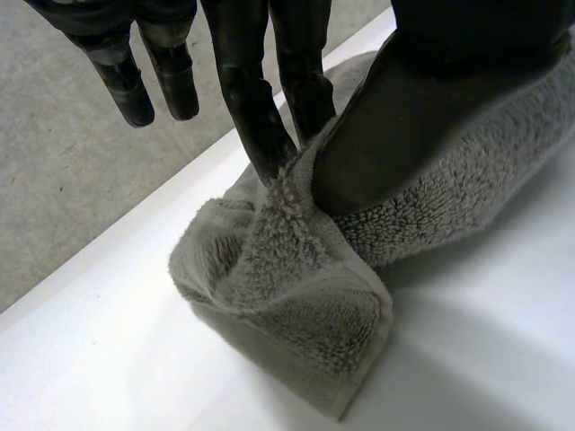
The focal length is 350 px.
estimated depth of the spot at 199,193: 0.50 metres
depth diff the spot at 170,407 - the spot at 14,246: -0.38 metres
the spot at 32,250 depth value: 0.59 metres
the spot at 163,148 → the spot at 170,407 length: 0.55 metres
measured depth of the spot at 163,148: 0.66 metres
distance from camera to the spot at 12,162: 0.55 metres
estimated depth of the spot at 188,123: 0.68 metres
